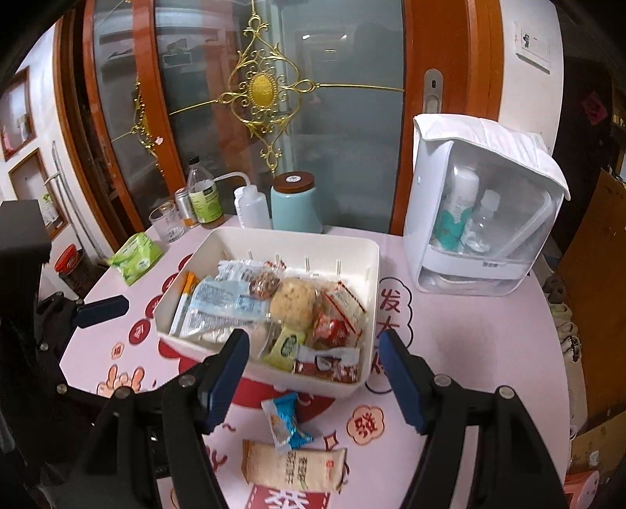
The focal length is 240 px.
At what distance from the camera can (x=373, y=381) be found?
0.987 ft

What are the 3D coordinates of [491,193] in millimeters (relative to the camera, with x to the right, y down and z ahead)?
(257, -110, 262)

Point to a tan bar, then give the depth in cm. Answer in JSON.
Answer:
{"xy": [294, 468], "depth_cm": 21.0}

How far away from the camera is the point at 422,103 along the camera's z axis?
0.331m

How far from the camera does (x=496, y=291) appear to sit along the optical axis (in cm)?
36.3

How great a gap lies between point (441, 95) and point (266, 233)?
42.2 centimetres

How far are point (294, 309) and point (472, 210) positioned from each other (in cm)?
30.5

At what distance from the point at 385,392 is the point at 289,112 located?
21.27 inches

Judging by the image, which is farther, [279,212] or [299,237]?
[279,212]

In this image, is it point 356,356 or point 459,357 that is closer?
point 356,356

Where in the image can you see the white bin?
(368, 298)

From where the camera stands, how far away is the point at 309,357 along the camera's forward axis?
0.276 m

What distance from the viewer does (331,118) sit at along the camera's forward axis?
0.420 meters

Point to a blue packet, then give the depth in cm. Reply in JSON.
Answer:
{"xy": [288, 425], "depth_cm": 24.4}

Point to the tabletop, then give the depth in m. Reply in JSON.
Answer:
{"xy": [470, 352], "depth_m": 0.308}

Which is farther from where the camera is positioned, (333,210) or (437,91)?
(333,210)

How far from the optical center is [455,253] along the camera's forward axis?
312mm

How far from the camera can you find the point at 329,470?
0.207 m

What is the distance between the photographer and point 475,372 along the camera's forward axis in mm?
284

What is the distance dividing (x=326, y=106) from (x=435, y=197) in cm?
29.9

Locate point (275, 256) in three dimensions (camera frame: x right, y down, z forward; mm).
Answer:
(-72, -24, 450)
